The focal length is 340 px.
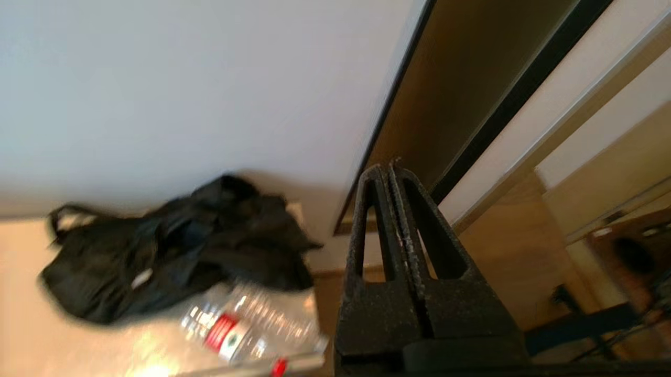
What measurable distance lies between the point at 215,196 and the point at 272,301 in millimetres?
228

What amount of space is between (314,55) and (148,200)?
0.493m

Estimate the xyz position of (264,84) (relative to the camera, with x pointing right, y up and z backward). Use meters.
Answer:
(-0.111, 0.160, -0.509)

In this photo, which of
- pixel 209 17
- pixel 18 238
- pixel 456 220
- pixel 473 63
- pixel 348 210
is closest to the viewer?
pixel 209 17

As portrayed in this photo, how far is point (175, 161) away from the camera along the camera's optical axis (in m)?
0.628

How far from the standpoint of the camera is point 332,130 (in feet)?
2.055

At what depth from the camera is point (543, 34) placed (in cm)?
54.1

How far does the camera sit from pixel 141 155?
1.952 feet

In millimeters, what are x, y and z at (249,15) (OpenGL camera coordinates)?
(-111, 216, -415)

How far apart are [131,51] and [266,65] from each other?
0.170m

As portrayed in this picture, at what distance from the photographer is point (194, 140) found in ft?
1.924

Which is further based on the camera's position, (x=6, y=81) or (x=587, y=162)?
(x=587, y=162)

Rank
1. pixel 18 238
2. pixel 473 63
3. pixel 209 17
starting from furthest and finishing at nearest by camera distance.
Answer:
pixel 18 238, pixel 473 63, pixel 209 17

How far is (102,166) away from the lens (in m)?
0.602

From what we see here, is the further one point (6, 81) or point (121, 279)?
point (121, 279)

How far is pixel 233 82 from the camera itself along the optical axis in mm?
497

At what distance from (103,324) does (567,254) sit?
2.242 metres

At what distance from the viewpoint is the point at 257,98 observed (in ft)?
1.741

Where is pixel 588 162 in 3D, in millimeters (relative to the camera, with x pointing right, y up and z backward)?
(1344, 151, -1802)

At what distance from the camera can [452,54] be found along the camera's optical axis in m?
0.528

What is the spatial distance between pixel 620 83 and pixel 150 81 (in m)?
0.847

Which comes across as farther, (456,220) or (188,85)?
(456,220)

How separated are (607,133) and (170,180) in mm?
1930
